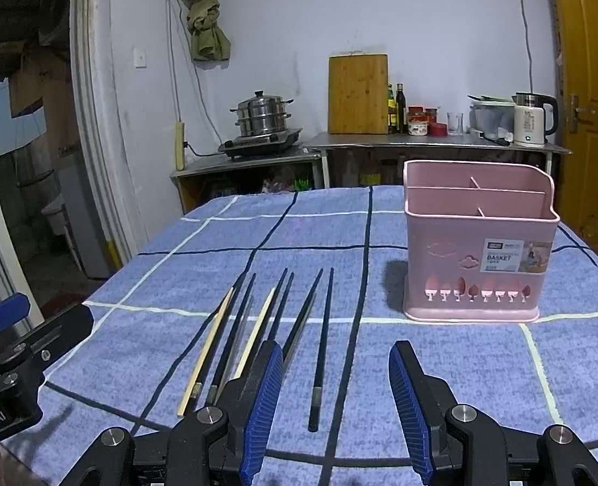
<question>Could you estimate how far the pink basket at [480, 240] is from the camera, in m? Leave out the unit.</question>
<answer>0.257</answer>
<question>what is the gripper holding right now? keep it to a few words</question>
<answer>nothing, it's open and empty</answer>
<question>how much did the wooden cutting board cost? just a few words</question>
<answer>can't tell from the photo</answer>
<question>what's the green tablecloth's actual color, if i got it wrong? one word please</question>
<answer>blue</answer>
